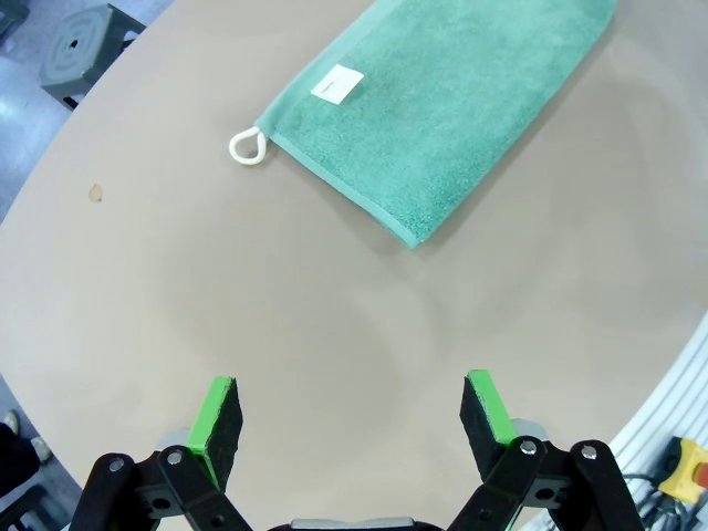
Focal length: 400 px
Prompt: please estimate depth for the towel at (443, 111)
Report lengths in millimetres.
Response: I'd say 297 millimetres.

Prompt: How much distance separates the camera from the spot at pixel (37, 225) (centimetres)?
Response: 32.1 centimetres from the camera.

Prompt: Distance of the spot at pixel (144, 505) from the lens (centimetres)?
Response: I'd estimate 8.5 centimetres.

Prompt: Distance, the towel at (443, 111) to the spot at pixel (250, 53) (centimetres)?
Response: About 17.3 centimetres, straight-line.

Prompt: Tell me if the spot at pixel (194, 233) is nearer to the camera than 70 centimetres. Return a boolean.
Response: True

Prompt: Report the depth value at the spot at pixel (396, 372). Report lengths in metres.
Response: About 0.298 metres from the camera.

